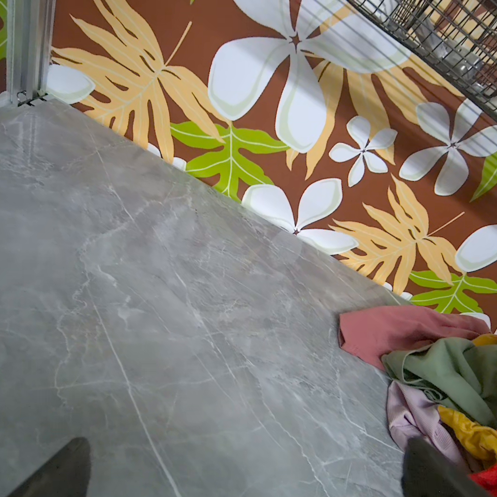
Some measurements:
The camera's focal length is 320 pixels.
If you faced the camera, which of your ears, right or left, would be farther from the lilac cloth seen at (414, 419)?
right

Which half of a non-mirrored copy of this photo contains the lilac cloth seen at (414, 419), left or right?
right

